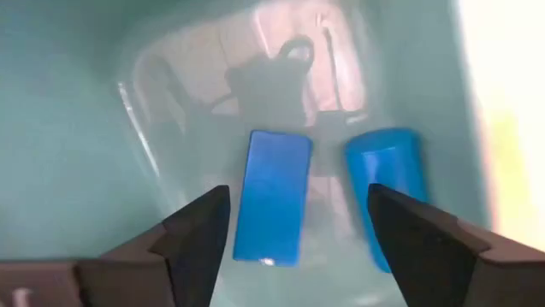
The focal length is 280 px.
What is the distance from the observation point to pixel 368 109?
12.8 centimetres

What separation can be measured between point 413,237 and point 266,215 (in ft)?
0.177

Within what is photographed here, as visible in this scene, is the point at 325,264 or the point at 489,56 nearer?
the point at 489,56

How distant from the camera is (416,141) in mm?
118

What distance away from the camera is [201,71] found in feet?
0.423

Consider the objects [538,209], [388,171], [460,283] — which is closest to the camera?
[460,283]

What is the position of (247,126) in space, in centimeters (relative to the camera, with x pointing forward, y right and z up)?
(13.3, -1.2, 1.3)

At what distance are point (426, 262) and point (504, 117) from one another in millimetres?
92

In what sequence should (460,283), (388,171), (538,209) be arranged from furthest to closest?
(538,209)
(388,171)
(460,283)

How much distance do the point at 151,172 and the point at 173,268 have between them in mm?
88

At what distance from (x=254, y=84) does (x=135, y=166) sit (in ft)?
0.237

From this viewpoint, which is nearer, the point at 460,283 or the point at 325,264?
the point at 460,283

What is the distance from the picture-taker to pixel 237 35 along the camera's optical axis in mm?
123

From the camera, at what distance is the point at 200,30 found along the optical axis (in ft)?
0.402

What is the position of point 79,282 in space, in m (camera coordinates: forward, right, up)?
(0.036, -0.026, -0.017)

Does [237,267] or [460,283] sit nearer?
[460,283]

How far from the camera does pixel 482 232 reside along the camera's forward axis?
0.067 m

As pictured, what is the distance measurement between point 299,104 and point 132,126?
0.273 feet

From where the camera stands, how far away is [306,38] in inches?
4.82

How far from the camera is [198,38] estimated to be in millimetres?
125

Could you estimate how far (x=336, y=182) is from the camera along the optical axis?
0.137m

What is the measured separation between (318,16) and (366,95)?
4.1 centimetres

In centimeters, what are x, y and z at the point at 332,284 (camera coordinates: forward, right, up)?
(15.1, 3.3, -7.2)
